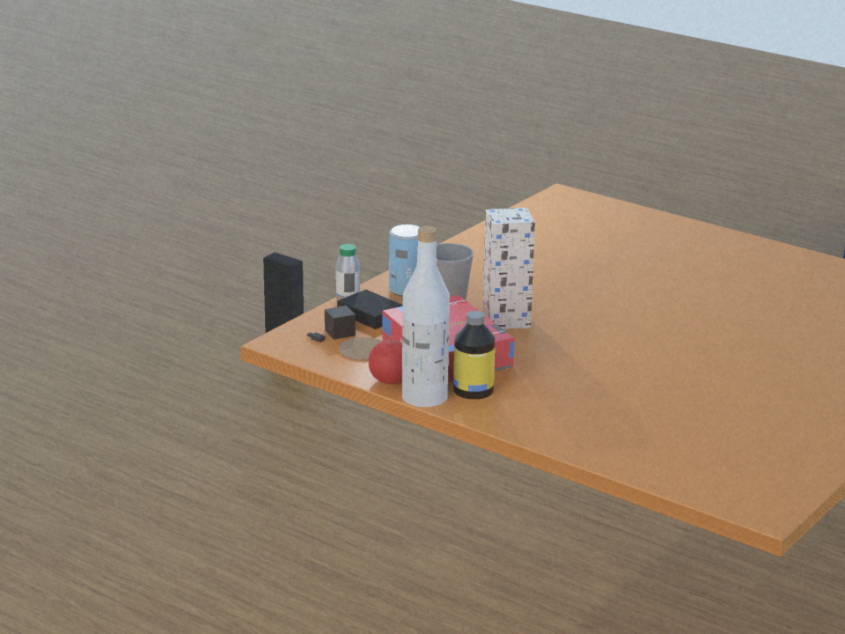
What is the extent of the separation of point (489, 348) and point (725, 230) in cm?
91.3

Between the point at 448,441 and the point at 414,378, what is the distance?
153.3 centimetres

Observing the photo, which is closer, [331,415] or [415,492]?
[415,492]

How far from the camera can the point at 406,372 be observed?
2971 millimetres

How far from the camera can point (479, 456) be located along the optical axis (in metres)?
4.41

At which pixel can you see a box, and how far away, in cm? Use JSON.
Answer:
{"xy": [368, 307], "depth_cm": 327.0}

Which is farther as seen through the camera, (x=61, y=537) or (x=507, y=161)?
(x=507, y=161)

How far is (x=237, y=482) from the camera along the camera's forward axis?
4282 millimetres

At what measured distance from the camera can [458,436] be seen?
9.635ft

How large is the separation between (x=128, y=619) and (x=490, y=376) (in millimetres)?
1183

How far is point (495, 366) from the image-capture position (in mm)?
3097

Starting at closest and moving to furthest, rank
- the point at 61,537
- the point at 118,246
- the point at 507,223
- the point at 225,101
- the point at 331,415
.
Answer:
the point at 507,223 → the point at 61,537 → the point at 331,415 → the point at 118,246 → the point at 225,101

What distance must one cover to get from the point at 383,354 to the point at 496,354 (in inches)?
8.15

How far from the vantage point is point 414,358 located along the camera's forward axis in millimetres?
2947

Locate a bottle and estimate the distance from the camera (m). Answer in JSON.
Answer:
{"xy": [473, 358], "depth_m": 2.973}

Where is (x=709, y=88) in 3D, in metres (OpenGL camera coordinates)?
(1.130, 0.901, -7.105)

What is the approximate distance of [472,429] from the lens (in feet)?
9.56

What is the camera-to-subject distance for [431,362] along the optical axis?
9.665 ft

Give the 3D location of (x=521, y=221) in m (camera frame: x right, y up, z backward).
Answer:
(0.175, 0.168, -3.174)
